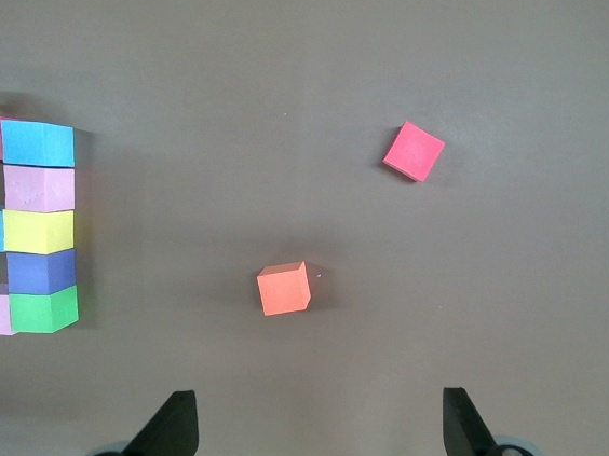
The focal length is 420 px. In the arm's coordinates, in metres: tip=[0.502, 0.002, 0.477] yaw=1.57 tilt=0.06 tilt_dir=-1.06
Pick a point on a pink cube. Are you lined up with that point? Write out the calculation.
Pink cube: pixel (414, 153)
Going straight down, the gripper lands at: (355, 237)
Offset right in the picture ≈ 0.082 m
Offset up in the picture ≈ 0.121 m
Picture right, in the arm's axes = (cos(yaw), sin(yaw)) = (cos(1.57), sin(1.57)) = (0.001, 1.000)
Picture up, in the arm's axes = (-sin(yaw), cos(yaw)) = (-1.000, 0.001)
Move = offset right · picture right + offset up · picture up = 0.082 · (0.001, 1.000) + 0.121 · (-1.000, 0.001) = (-0.121, 0.082) m
Goal = tip + move = (0.502, 0.002) + (-0.121, 0.082) = (0.381, 0.084) m
Distance to move = √((-0.121)² + 0.082²) = 0.146 m
Lined up (within 0.02 m)? 0.146 ≥ 0.02, so no
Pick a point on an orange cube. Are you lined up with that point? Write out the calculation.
Orange cube: pixel (284, 286)
Going straight down, the gripper lands at: (355, 237)
Offset right in the picture ≈ -0.099 m
Offset up in the picture ≈ -0.061 m
Picture right, in the arm's axes = (cos(yaw), sin(yaw)) = (cos(1.57), sin(1.57)) = (0.001, 1.000)
Picture up, in the arm's axes = (-sin(yaw), cos(yaw)) = (-1.000, 0.001)
Move = offset right · picture right + offset up · picture up = -0.099 · (0.001, 1.000) + (-0.061) · (-1.000, 0.001) = (0.061, -0.099) m
Goal = tip + move = (0.502, 0.002) + (0.061, -0.099) = (0.563, -0.097) m
Distance to move = √(0.061² + (-0.099)²) = 0.116 m
Lined up (within 0.02 m)? 0.116 ≥ 0.02, so no
